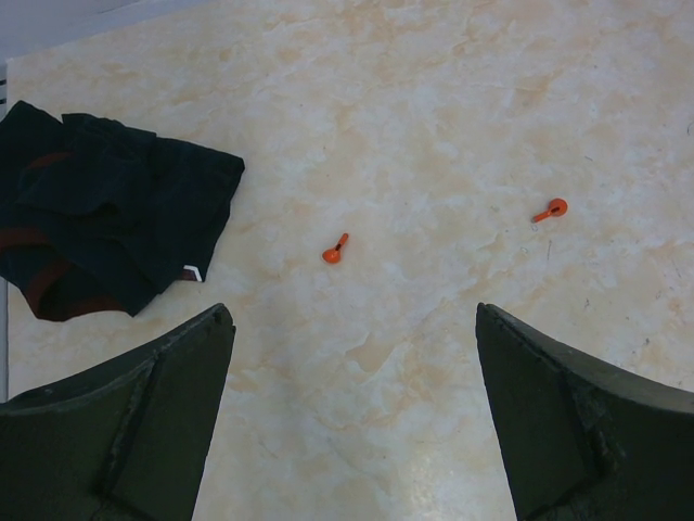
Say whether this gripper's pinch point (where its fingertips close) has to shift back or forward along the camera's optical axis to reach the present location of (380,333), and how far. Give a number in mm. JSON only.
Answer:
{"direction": "forward", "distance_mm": 219}

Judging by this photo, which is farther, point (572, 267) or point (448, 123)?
point (448, 123)

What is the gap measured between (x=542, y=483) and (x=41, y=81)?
628 mm

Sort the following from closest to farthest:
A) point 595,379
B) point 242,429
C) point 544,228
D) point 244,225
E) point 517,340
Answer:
point 595,379
point 517,340
point 242,429
point 544,228
point 244,225

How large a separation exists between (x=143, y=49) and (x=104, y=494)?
551 millimetres

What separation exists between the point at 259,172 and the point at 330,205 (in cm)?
8.3

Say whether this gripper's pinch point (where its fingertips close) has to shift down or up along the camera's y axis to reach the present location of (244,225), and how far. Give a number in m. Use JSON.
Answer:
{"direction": "up", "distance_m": 0.054}

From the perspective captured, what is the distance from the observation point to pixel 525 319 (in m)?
0.361

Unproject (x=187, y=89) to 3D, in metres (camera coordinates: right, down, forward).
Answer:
(-0.185, -0.192, 0.471)

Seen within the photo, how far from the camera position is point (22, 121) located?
38.6cm

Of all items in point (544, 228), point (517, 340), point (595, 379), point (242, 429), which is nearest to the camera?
point (595, 379)

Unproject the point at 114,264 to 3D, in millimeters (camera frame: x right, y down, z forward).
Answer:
(-202, 3, 356)

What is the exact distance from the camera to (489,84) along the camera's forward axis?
0.438 m

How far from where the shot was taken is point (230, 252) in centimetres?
40.4

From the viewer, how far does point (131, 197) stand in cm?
36.2

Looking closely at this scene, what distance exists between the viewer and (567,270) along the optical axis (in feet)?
1.216

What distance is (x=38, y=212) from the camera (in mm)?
367

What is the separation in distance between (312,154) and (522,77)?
232 millimetres

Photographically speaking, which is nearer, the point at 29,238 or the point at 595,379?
the point at 595,379

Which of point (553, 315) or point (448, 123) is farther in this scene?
point (448, 123)

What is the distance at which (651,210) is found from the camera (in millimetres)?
381

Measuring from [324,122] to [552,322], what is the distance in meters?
0.292

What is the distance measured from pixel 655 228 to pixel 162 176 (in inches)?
17.87

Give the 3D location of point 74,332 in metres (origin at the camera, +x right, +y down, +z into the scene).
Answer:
(-0.260, 0.067, 0.392)

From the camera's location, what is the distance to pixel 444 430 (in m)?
0.339

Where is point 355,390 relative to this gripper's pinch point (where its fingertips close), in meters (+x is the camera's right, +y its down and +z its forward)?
(0.001, 0.089, 0.206)

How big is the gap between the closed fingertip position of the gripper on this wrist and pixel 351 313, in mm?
228
